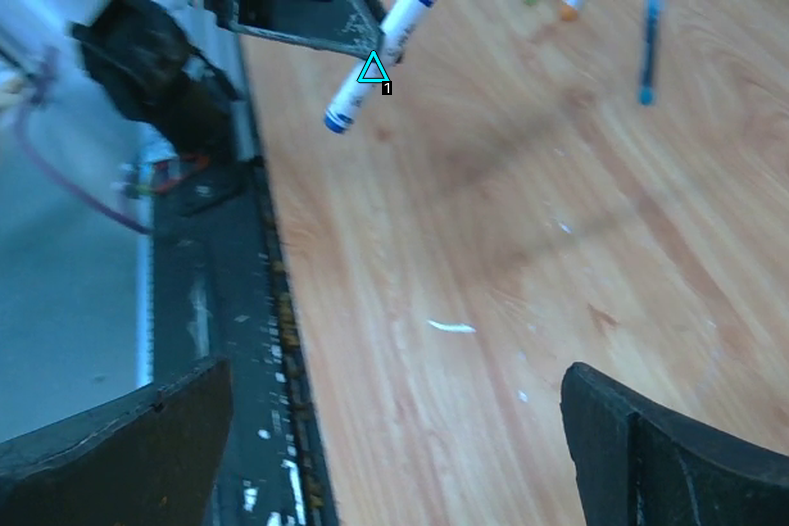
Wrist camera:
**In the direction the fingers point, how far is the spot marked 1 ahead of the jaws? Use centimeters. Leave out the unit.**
19.0

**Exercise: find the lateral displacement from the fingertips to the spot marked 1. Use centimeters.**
left: 1.7

